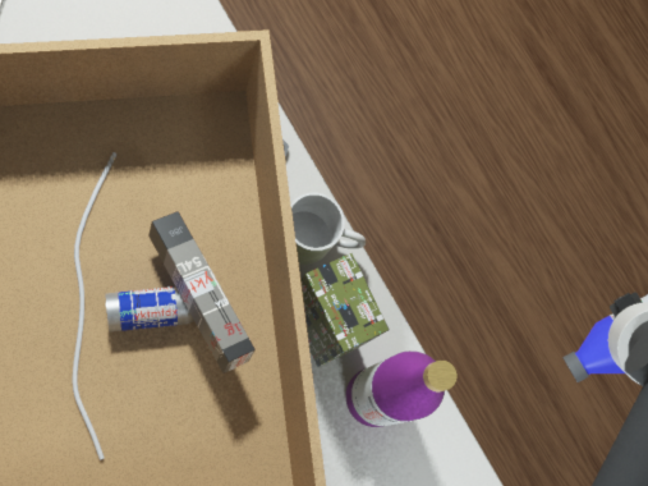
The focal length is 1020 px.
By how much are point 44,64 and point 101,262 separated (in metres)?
0.255

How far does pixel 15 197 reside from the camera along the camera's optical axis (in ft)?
4.194

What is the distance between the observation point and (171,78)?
128.6 centimetres

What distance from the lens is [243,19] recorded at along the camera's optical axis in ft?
7.596

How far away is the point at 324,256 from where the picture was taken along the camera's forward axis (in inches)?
52.23

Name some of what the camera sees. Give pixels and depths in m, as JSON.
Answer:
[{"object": "box", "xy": [201, 292], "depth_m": 1.204}, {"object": "mug", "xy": [320, 228], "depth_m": 1.339}, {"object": "bottle", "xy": [399, 389], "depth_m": 1.092}]

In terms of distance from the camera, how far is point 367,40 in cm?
235.9

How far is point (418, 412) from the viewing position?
110.6 centimetres

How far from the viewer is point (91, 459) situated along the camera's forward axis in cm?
122.6

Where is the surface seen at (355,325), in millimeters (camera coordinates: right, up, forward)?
(36, -93, 1150)

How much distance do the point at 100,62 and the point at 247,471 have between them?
1.728ft

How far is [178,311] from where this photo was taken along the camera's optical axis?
1.238 m

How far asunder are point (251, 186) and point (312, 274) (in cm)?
22.8

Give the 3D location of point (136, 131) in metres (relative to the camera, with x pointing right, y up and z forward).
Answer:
(-0.245, 0.146, 1.325)
